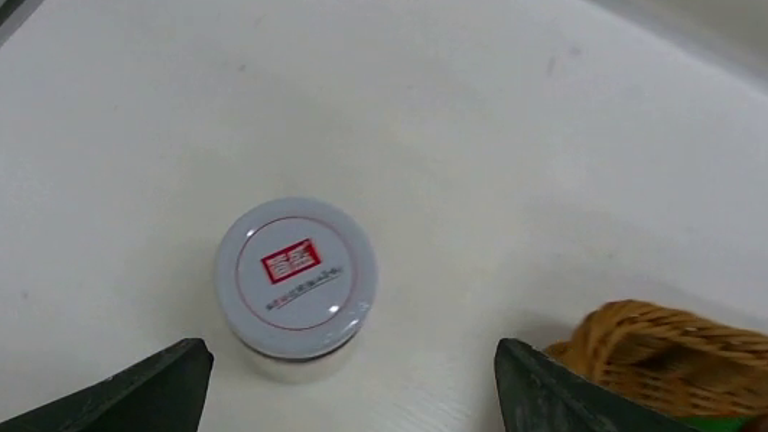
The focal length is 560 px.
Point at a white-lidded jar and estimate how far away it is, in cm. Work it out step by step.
Location: (296, 270)
Edge pixels: (218, 251), (363, 320)
Size in the image = sqrt((363 - 218)**2 + (320 - 251)**2) = 161 px
Real size ~ 5.9 cm
Depth = focal length * real size / size in the image = 560 * 5.9 / 161 = 20.5 cm
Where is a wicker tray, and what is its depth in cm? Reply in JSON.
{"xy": [669, 360], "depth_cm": 28.6}
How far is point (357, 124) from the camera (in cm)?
33.8
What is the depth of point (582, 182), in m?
0.347
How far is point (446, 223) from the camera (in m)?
0.328
